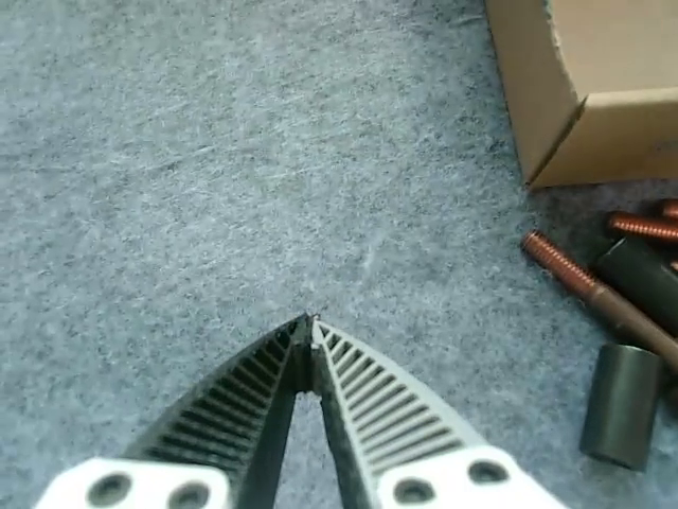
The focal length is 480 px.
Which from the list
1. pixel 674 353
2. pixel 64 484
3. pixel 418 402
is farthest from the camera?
pixel 674 353

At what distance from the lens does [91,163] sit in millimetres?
198

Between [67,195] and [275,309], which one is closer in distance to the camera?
[275,309]

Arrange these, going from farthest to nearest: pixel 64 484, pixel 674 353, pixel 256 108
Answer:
1. pixel 256 108
2. pixel 674 353
3. pixel 64 484

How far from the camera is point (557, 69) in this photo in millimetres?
144

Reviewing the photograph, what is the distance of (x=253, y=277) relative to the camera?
17.7 centimetres

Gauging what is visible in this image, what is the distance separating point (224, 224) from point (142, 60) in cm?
9.0

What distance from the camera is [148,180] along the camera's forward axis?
7.61 inches

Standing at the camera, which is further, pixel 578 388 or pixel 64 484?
pixel 578 388

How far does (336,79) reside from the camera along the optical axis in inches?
8.01

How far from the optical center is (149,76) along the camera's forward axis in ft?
0.69

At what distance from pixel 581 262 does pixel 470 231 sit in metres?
0.04

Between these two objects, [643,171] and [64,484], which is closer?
[64,484]

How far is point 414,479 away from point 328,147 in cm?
14.2

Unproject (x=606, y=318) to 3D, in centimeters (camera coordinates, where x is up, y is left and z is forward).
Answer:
(-2.1, -8.8, 15.8)

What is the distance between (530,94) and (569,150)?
2.6cm

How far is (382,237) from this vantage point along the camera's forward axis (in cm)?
17.8

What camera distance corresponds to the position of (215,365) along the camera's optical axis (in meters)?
0.17

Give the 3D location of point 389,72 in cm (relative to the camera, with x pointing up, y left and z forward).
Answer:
(7.7, -2.1, 20.3)

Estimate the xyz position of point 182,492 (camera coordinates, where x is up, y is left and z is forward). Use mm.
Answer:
(-36, 23, 72)

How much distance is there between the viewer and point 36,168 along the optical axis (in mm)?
199

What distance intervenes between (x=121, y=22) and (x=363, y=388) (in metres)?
0.21

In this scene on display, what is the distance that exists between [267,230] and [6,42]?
0.16 meters
